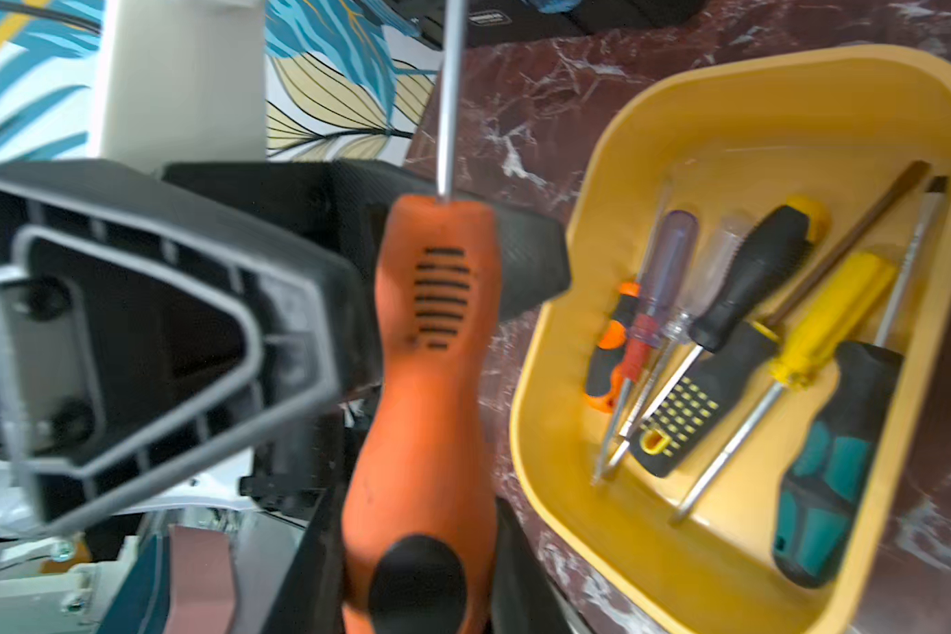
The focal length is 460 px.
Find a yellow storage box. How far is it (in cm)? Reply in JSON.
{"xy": [816, 123], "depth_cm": 24.1}
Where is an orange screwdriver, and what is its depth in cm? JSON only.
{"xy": [419, 503], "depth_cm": 6.9}
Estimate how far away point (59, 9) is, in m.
0.479
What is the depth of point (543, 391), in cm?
29.4
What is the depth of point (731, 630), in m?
0.187
